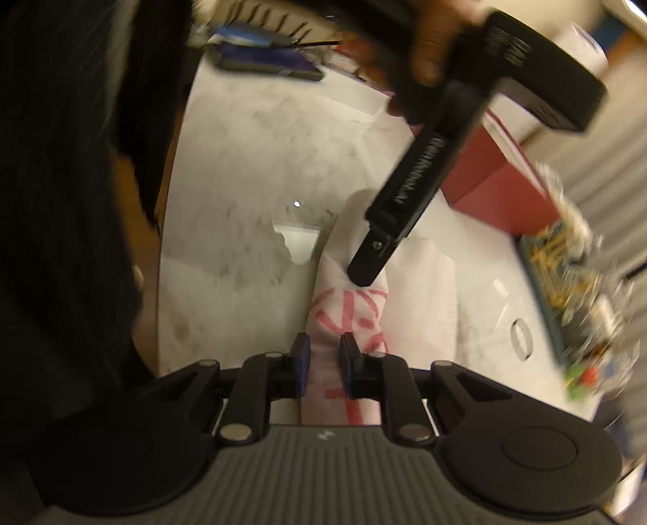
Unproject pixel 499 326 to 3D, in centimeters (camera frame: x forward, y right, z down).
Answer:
(32.3, 21.0, 5.6)

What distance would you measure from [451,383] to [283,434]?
4.8cm

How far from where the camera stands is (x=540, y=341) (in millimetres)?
384

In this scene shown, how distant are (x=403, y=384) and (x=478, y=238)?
1.258 feet

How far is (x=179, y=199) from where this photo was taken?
0.18 meters

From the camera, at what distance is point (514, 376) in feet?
0.99

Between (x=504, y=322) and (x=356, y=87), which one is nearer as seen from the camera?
(x=504, y=322)

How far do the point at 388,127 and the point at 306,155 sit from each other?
200mm

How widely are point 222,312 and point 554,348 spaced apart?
50.9 centimetres

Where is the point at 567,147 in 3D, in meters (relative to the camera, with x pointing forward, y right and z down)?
(1.483, 1.715, -0.944)

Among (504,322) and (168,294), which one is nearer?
(168,294)

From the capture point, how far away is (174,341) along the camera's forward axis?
0.472ft

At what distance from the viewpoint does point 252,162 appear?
0.23 metres

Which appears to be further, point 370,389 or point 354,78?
point 354,78

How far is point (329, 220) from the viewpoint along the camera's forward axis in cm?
24.2

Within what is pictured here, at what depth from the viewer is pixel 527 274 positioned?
45.0 cm

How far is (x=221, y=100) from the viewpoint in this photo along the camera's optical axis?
0.24 m
